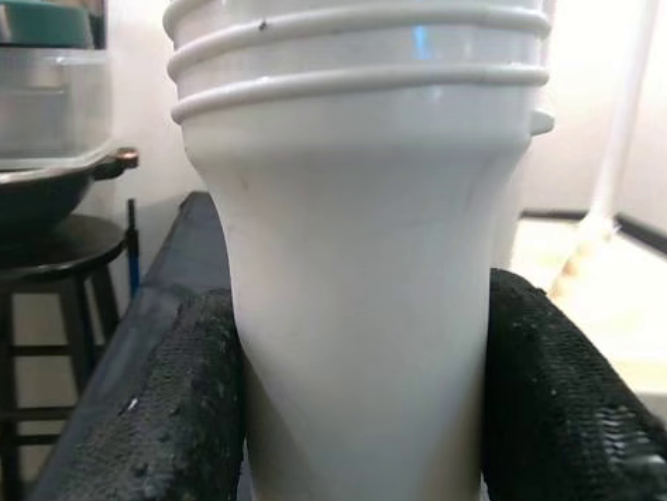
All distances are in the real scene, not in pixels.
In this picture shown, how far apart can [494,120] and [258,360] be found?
41 mm

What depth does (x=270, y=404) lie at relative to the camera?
76mm

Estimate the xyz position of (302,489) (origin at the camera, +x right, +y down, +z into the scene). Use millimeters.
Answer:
(-4, 33, 78)

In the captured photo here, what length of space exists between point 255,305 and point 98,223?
87.0 centimetres

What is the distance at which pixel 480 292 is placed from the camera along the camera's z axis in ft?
0.237

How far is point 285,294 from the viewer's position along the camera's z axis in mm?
67

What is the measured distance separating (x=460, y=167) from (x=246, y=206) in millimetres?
25

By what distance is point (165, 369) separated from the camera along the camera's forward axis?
69mm

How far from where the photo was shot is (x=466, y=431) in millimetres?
76

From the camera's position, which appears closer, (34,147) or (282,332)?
(282,332)

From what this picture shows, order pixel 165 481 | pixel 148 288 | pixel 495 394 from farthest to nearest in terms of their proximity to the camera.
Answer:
pixel 148 288
pixel 495 394
pixel 165 481

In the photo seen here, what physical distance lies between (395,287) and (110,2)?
979 mm

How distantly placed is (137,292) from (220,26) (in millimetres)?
534

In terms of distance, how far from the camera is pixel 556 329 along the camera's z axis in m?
0.071

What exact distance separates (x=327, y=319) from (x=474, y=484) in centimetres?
3.6

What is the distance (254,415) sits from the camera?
80mm

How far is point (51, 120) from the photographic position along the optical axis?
705mm

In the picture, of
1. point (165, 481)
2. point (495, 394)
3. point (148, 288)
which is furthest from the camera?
point (148, 288)

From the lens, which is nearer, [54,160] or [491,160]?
[491,160]

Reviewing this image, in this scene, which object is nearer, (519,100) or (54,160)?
(519,100)

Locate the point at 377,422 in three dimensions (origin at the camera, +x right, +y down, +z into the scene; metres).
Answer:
(0.005, 0.021, 0.070)

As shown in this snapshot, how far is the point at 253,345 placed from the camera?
7.4 cm

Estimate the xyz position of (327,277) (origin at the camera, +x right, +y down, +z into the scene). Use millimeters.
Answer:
(-1, 3, 65)
